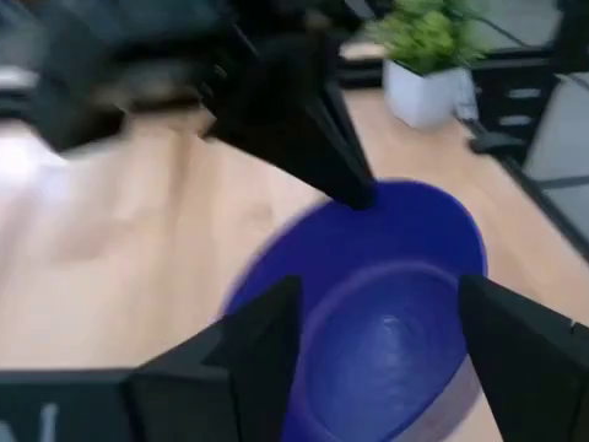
Query: Is the blue bowl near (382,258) less than 6 inches from the gripper's fingertips?
A) No B) Yes
Result: B
